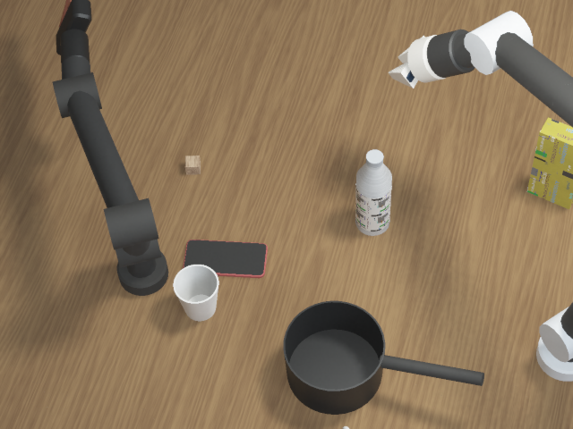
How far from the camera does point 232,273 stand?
2.30 m

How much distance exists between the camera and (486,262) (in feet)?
7.56

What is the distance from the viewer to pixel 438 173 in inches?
95.18

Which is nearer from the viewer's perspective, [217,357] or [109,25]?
[217,357]

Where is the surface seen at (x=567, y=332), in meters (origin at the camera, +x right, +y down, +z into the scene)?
(0.457, 0.193, 2.067)

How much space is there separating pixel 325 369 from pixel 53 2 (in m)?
1.05

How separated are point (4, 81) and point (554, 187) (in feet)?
3.67

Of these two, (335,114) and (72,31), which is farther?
(335,114)

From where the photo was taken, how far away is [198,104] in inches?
99.80

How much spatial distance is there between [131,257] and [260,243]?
26.0cm

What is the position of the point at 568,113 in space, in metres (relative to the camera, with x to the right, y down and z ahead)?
(0.401, -0.145, 1.810)

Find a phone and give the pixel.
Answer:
(227, 257)

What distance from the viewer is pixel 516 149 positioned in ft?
8.01

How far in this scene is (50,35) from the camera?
104.46 inches

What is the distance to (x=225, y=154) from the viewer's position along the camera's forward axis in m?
2.46

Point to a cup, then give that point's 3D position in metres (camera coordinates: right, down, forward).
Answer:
[197,290], at (-0.159, 0.137, 2.275)

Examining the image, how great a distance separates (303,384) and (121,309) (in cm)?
39.2

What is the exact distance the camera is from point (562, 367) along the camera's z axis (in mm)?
2141

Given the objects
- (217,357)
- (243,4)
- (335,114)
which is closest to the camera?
(217,357)
